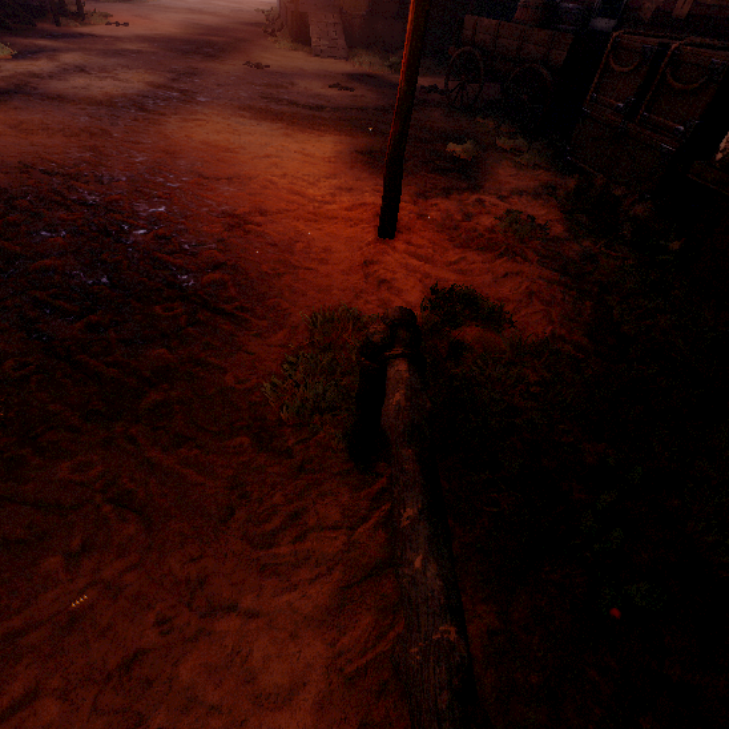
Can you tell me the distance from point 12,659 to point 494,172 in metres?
7.10

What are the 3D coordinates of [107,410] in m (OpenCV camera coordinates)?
(-1.54, 0.27, 2.51)

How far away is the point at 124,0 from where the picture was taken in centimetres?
1976

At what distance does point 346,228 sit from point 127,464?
322 centimetres

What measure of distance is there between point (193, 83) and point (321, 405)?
9.44 metres

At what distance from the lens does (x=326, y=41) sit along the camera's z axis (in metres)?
13.0

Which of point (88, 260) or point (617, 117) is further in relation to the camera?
point (617, 117)

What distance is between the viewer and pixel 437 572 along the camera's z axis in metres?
1.16

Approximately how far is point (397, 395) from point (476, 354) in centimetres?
175

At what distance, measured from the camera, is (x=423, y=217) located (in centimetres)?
494

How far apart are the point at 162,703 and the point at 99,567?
63 centimetres

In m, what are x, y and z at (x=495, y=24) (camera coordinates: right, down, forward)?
(2.53, -6.56, 7.98)

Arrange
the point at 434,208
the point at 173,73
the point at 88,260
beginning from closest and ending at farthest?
the point at 88,260
the point at 434,208
the point at 173,73

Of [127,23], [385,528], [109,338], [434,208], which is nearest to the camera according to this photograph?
[385,528]

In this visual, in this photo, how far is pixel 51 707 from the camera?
156 cm

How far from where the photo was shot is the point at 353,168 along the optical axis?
234 inches

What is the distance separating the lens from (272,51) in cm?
1271

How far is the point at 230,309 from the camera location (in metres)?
3.30

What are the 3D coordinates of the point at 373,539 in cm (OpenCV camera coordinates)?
(4, 85, 212)

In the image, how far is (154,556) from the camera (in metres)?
1.97

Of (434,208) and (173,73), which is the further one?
(173,73)

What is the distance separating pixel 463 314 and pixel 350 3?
15290 millimetres

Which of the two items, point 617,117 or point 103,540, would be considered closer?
point 103,540
